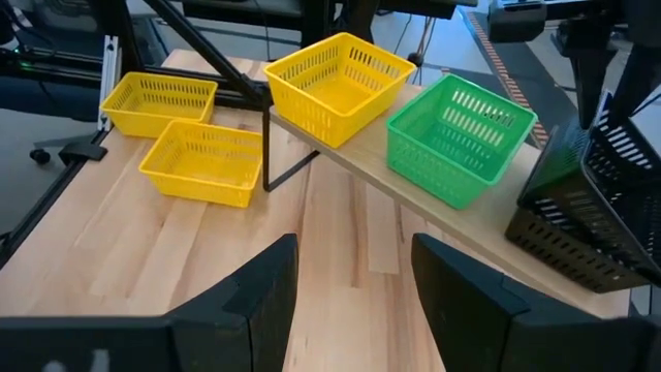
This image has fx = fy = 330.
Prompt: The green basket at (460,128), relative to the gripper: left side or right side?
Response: Right for the green basket at (460,128).

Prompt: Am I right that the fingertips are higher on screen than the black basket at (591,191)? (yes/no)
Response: No.

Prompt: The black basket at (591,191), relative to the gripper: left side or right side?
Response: Right for the black basket at (591,191).

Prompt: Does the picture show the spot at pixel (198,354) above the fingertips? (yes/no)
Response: No.

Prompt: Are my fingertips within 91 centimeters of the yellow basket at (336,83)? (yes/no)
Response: yes

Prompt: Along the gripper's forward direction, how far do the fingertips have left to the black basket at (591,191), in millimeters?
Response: About 124 millimeters along the axis.

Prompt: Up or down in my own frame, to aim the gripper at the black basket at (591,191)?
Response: You'd move down.

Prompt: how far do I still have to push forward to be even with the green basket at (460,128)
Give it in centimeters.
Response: 31.7 centimeters forward.

